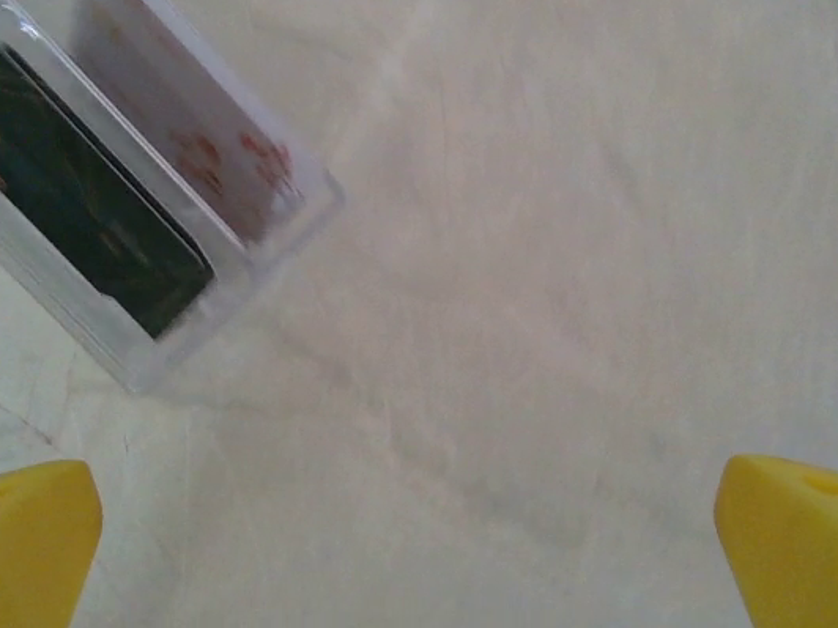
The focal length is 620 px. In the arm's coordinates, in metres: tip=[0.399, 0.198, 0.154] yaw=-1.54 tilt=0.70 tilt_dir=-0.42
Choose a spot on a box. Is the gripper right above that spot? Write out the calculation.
Box: at (122, 336)
Spot straight below the gripper: (274, 418)
Offset right in the image ≈ -0.051 m
Offset up in the image ≈ 0.029 m
Image right, in the arm's axes = (cos(yaw), sin(yaw)) = (cos(-1.54), sin(-1.54)) = (0.031, -1.000)
Image up, in the arm's axes = (-sin(yaw), cos(yaw)) = (1.000, 0.031)
Move = offset right × image right + offset up × image up = -0.051 × (0.031, -1.000) + 0.029 × (1.000, 0.031) = (0.027, 0.052) m
Goal = tip + move = (0.399, 0.198) + (0.027, 0.052) = (0.426, 0.250) m
Distance to move = √(0.027² + 0.052²) = 0.059 m
Lined up (within 0.02 m)? 0.059 ≥ 0.02, so no
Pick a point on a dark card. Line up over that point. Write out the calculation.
Dark card: at (82, 202)
Spot straight below the gripper: (274, 418)
Offset right in the image ≈ -0.060 m
Offset up in the image ≈ 0.064 m
Image right, in the arm's axes = (cos(yaw), sin(yaw)) = (cos(-1.54), sin(-1.54)) = (0.031, -1.000)
Image up, in the arm's axes = (-sin(yaw), cos(yaw)) = (1.000, 0.031)
Move = offset right × image right + offset up × image up = -0.060 × (0.031, -1.000) + 0.064 × (1.000, 0.031) = (0.062, 0.062) m
Goal = tip + move = (0.399, 0.198) + (0.062, 0.062) = (0.461, 0.260) m
Distance to move = √(0.062² + 0.062²) = 0.088 m
Lined up before moving (within 0.02 m)? 0.088 ≥ 0.02, so no
